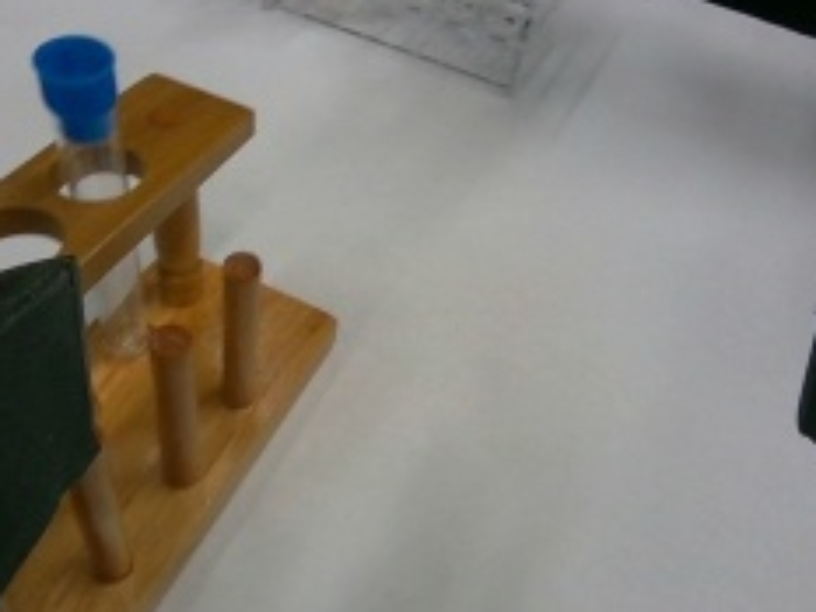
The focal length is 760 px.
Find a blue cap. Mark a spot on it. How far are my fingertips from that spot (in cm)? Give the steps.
Where the fingertips would meet: at (439, 313), depth ≈ 11.4 cm
Blue cap: at (71, 61), depth ≈ 15.9 cm
Ahead = object depth − fingertip depth = 15.9 − 11.4 = 4.5 cm
Right of the fingertips ≈ -7.3 cm
Down from the fingertips ≈ -5.0 cm
Straight-line distance = √(ahead² + right² + down²) = √(4.5² + (-7.3)² + (-5.0)²) = 9.9 cm
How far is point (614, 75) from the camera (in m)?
0.428
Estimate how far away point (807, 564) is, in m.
0.226
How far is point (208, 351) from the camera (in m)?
0.240
